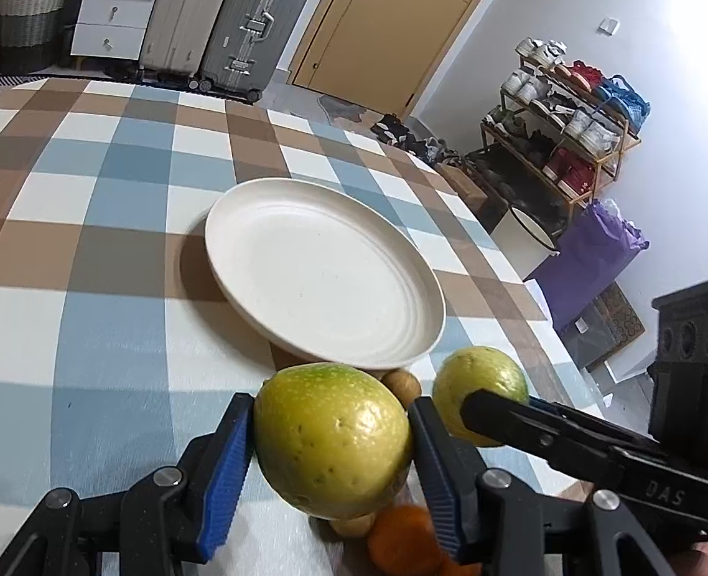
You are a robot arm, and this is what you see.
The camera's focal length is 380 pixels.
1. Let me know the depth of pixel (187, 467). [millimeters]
Maybe 80 mm.
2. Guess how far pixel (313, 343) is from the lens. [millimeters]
247 mm or so.
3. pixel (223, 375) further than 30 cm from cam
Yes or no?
no
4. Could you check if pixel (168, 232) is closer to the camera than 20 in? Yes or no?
yes
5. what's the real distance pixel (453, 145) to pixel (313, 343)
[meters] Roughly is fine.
My estimate is 2.33 m.
